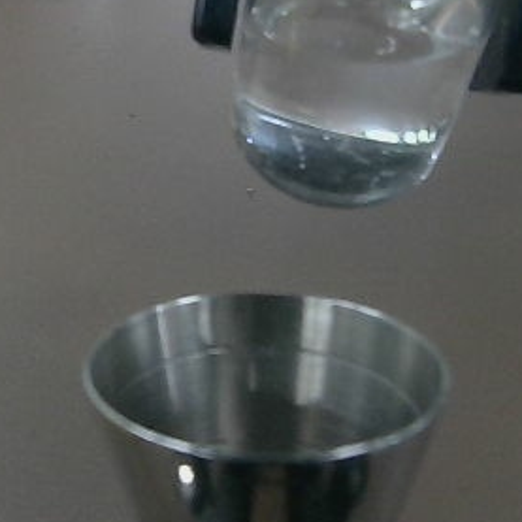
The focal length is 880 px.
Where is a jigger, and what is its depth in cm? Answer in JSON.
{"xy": [268, 419], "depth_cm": 15.1}
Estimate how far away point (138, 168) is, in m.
0.552
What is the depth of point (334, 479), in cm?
11.1
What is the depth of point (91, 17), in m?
0.761
